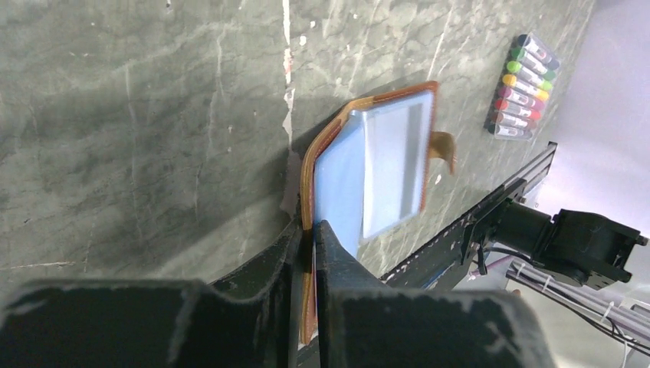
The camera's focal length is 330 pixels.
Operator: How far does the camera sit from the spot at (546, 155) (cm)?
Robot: around 61.1 cm
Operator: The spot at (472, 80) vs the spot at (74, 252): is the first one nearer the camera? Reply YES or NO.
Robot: NO
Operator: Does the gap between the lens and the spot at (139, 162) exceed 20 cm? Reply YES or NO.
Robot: NO
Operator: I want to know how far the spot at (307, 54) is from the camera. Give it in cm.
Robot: around 15.4 cm
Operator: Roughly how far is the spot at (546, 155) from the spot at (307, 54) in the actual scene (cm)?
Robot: around 62.2 cm
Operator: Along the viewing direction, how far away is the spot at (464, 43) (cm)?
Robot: around 25.4 cm
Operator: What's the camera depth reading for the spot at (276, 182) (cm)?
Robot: around 16.8 cm
